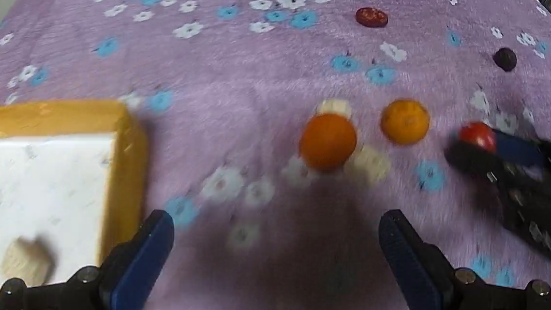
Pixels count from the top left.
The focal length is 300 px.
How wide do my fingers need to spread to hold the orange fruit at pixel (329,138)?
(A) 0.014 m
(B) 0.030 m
B
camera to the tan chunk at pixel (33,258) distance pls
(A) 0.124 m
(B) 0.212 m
A
